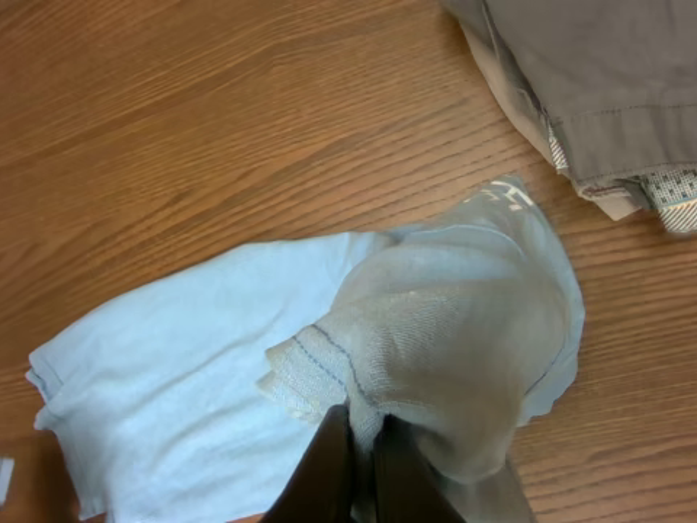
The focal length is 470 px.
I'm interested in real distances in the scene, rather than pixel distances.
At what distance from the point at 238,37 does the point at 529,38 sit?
0.275 m

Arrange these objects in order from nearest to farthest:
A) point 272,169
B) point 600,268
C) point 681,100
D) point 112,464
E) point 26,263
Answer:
1. point 681,100
2. point 600,268
3. point 272,169
4. point 112,464
5. point 26,263

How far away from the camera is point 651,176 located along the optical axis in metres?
0.264

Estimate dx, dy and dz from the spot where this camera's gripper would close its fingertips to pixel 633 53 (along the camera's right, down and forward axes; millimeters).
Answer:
(151, -147, 152)

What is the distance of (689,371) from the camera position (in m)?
0.321

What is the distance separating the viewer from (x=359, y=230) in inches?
15.47

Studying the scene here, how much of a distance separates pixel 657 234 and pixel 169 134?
42.0 cm

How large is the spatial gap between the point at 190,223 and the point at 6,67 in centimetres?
28.8

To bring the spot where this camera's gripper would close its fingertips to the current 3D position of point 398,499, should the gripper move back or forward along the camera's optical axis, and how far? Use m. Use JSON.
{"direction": "back", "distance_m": 0.036}

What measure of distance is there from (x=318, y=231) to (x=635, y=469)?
0.299 meters

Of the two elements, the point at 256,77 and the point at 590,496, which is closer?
the point at 590,496

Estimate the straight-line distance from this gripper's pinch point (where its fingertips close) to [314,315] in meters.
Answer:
0.308

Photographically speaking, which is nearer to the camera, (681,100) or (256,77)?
(681,100)

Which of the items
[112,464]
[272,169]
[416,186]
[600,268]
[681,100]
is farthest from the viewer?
[112,464]

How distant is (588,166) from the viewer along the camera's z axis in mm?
246

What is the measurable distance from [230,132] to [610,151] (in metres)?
0.314

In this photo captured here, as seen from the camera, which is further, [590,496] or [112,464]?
[112,464]

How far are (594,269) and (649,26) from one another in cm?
16.3

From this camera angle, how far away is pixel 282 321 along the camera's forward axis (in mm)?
411

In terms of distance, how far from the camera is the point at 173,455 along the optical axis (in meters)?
0.441

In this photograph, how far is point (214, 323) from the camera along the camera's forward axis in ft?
1.415

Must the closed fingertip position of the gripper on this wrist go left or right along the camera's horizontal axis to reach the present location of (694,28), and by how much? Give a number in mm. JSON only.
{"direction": "right", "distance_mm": 183}

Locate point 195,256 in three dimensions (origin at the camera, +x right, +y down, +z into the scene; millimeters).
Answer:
(-141, -5, 438)

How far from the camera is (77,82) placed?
0.482m

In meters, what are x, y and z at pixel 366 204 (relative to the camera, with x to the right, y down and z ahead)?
(0.015, -0.048, 0.391)

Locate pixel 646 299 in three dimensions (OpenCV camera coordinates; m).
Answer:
(0.214, 0.028, 0.330)

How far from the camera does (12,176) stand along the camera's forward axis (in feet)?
1.655
